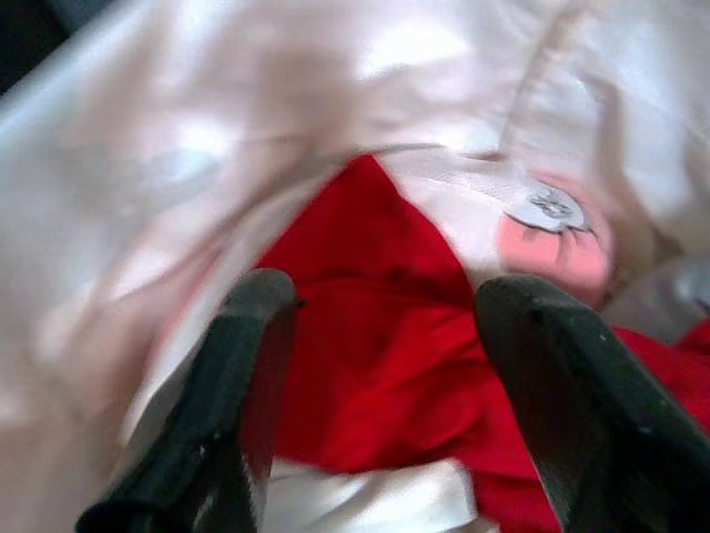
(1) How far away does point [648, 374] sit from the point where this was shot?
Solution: That's 6.2 centimetres.
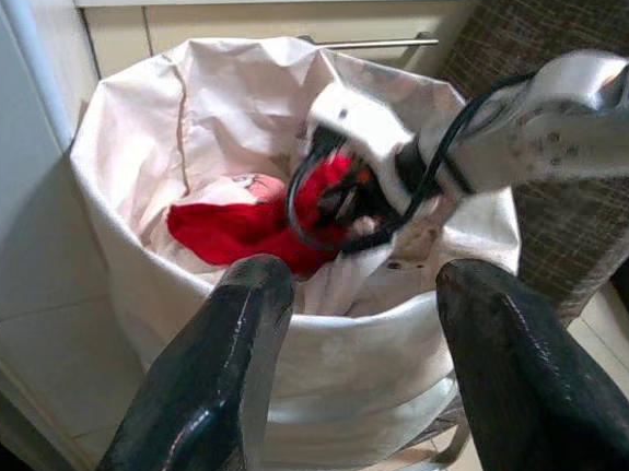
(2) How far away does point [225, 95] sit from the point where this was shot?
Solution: That's 47.2 centimetres.
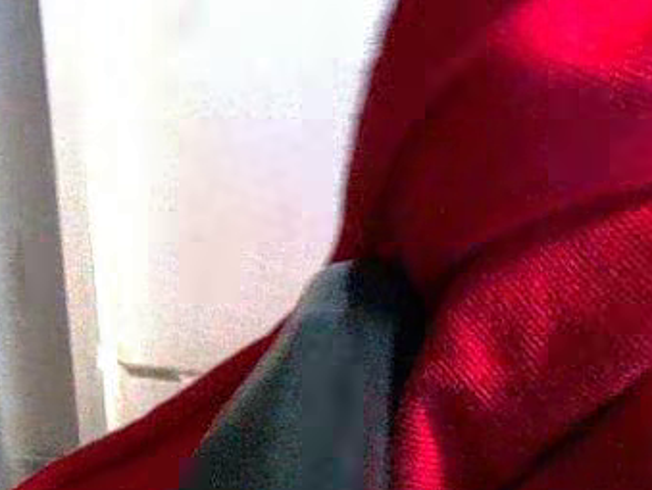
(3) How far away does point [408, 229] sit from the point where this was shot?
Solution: That's 8.0 centimetres.
